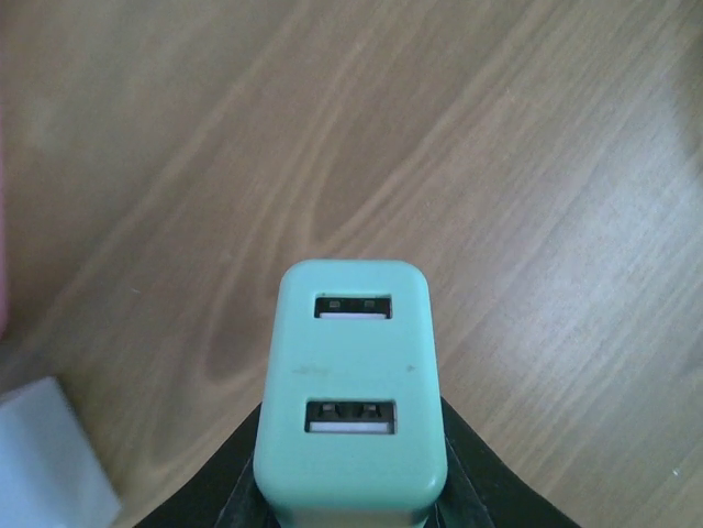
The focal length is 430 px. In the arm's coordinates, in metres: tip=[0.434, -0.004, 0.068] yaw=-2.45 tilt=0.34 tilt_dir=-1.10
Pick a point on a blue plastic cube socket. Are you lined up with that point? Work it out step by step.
Blue plastic cube socket: pixel (321, 479)
Spot straight below the gripper: (341, 351)
Gap right in the image ≈ -0.007 m
Gap up in the image ≈ 0.012 m, after correcting for the viewing angle (in raw pixels, the point is below the landing spot)
Image right, in the arm's axes = (cos(yaw), sin(yaw)) = (cos(-2.45), sin(-2.45)) = (-0.770, -0.638)
Image up, in the arm's axes = (-sin(yaw), cos(yaw)) = (0.638, -0.770)
Move = gap right × image right + gap up × image up = -0.007 × (-0.770, -0.638) + 0.012 × (0.638, -0.770) = (0.013, -0.005) m
Goal = tip + move = (0.434, -0.004) + (0.013, -0.005) = (0.447, -0.009) m
Distance to move = √(0.013² + (-0.005)²) = 0.014 m
Lined up (within 0.02 m)? 0.014 < 0.02, so yes
